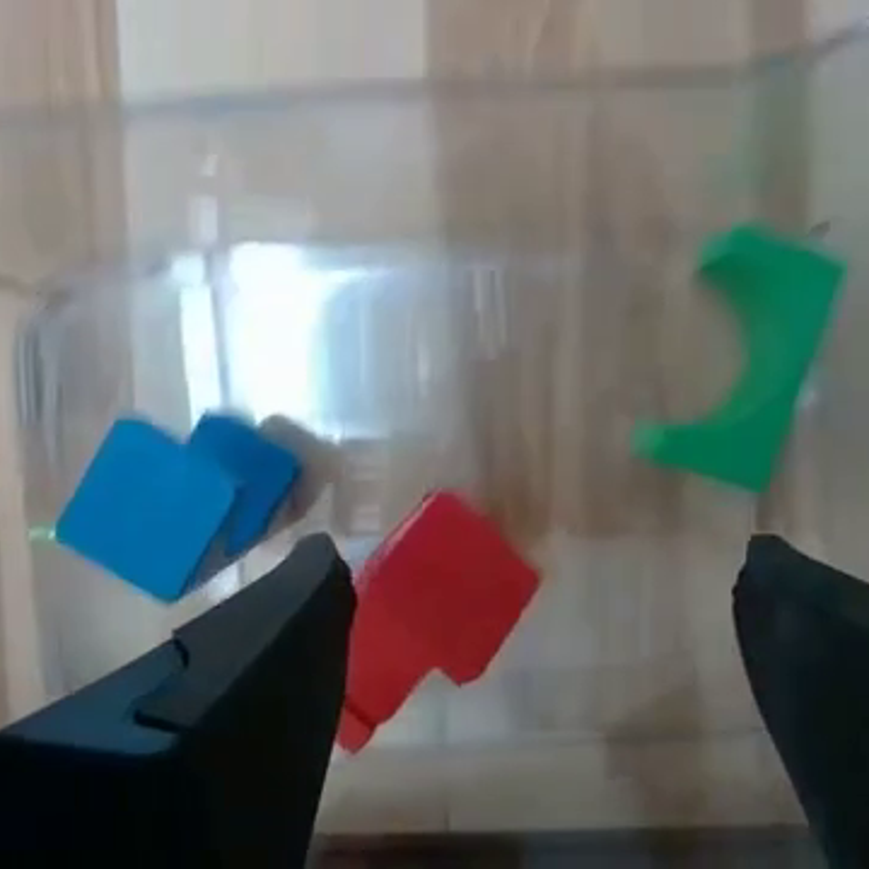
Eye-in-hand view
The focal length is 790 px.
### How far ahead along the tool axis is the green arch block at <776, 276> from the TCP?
The green arch block at <776, 276> is 0.09 metres ahead.

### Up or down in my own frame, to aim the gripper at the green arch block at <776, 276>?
In the gripper's own frame, pointing straight at the green arch block at <776, 276> requires the gripper to move up.

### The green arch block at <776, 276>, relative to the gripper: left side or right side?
The green arch block at <776, 276>? right.

